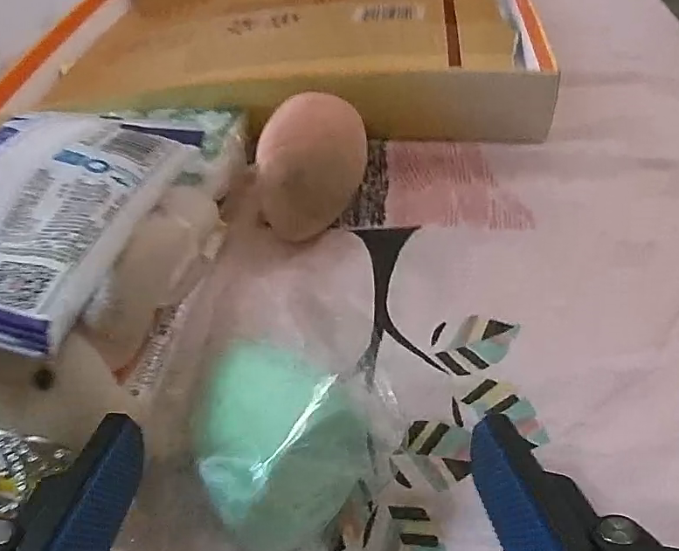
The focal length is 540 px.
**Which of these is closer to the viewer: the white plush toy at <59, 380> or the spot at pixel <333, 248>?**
The white plush toy at <59, 380>.

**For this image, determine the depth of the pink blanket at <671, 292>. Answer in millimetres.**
158 mm.

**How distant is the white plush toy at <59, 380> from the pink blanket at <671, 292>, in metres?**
0.185 m.

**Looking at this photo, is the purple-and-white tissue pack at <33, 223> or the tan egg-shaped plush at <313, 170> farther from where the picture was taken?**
The tan egg-shaped plush.

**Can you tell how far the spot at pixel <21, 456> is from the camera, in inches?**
4.2 in.

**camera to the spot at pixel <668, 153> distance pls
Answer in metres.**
0.201 m.

